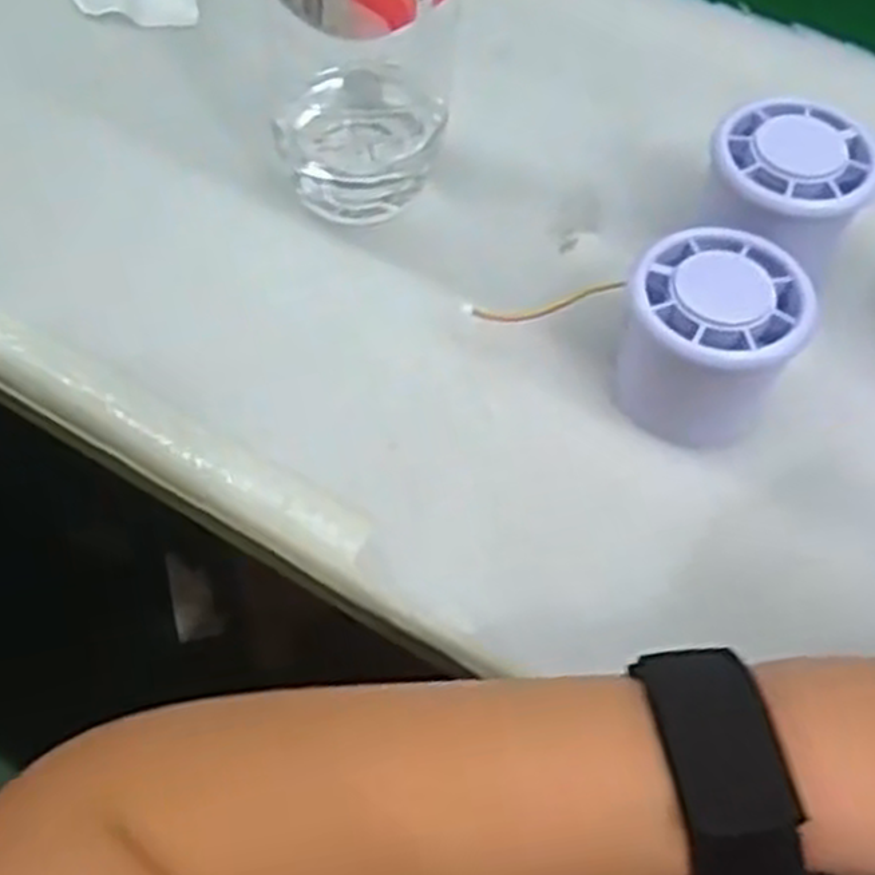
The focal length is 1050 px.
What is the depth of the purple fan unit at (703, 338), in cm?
35.7
